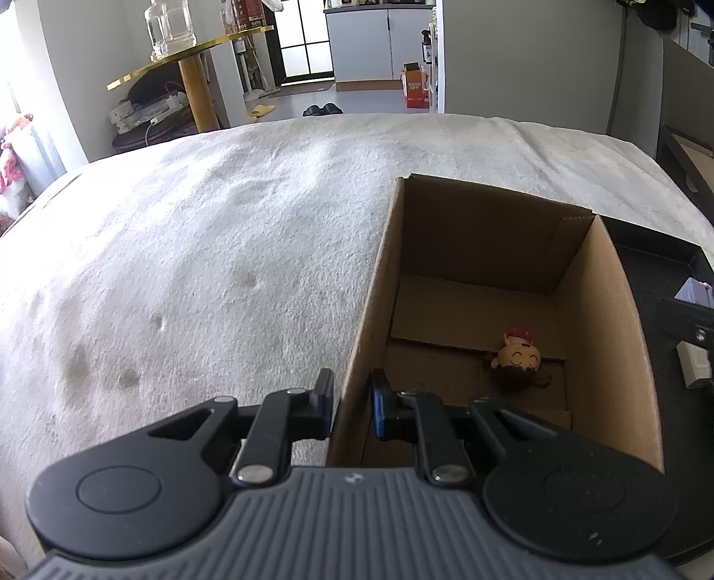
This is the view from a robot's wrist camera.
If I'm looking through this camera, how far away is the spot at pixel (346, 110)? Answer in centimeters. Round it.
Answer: 199 cm
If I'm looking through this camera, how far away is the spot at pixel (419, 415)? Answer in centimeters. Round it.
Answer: 9 cm
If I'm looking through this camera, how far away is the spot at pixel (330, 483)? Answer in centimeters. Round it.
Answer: 6 cm
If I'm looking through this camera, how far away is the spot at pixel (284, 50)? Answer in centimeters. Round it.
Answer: 248 cm
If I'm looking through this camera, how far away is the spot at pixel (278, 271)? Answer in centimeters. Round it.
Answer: 31 cm
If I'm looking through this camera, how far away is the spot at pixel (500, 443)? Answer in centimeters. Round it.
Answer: 7 cm
